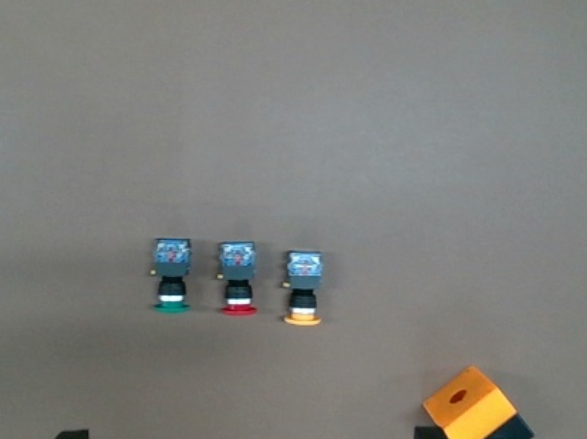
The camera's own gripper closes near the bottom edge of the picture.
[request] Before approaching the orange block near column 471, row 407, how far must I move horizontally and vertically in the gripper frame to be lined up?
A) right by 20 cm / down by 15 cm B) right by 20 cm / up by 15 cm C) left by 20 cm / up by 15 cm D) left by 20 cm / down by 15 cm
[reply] A) right by 20 cm / down by 15 cm
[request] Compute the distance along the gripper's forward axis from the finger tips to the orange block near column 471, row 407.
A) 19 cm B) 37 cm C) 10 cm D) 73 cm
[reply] B) 37 cm
